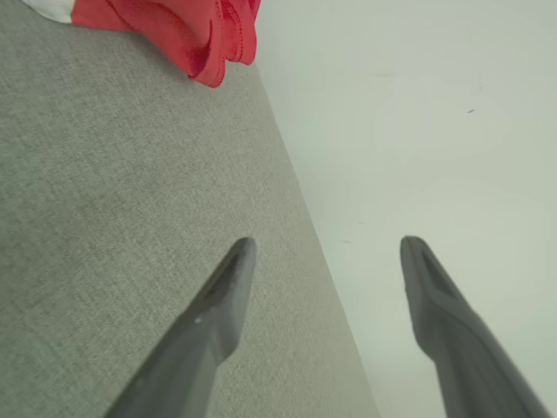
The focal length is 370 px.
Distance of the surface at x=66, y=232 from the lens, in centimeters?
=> around 16.2cm
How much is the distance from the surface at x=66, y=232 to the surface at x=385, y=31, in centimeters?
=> around 50.8cm
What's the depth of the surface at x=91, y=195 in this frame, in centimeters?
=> around 17.5cm
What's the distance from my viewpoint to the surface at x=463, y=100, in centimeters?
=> around 53.3cm
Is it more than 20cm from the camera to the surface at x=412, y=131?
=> yes
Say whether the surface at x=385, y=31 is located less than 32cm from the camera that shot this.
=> no
